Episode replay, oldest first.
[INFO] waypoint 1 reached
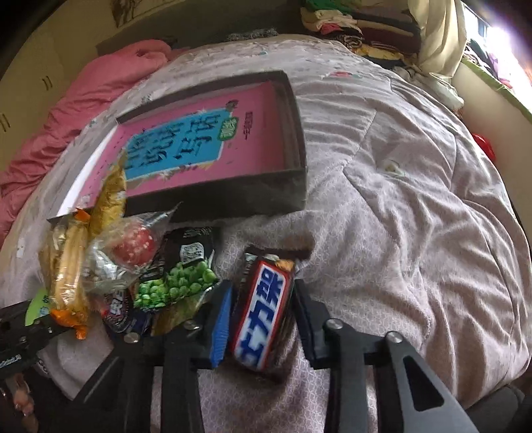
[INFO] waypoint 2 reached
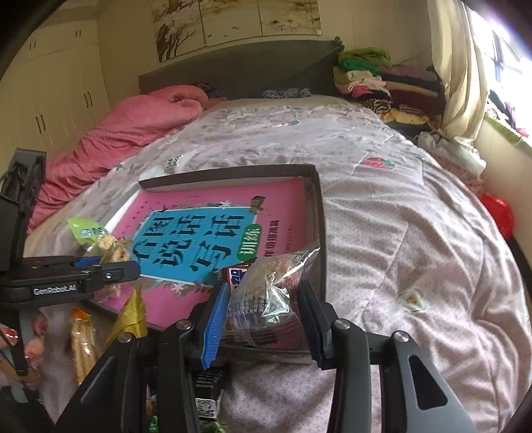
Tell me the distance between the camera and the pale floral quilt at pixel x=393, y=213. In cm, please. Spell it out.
twenty centimetres

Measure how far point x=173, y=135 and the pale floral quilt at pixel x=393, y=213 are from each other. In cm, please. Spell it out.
seventy-seven centimetres

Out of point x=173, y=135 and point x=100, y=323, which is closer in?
point x=100, y=323

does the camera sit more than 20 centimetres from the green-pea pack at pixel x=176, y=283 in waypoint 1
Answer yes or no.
no

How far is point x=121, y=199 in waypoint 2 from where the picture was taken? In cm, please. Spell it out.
twenty-seven centimetres

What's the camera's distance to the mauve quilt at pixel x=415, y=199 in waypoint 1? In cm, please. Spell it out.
thirteen centimetres

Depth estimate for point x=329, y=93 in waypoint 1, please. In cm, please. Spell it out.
twenty-three centimetres

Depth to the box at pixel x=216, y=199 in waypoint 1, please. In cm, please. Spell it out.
thirteen centimetres

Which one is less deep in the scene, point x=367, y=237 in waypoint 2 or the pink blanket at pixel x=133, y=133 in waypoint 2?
point x=367, y=237 in waypoint 2

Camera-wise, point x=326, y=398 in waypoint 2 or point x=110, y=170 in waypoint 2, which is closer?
point x=326, y=398 in waypoint 2

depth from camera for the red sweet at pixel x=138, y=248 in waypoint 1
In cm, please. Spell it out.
ten centimetres

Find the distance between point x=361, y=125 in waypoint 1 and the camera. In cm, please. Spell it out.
eighteen centimetres

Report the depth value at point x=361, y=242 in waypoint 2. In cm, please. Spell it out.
nineteen centimetres

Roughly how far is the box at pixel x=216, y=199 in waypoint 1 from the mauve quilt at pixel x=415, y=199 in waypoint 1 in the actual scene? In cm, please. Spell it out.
fifteen centimetres

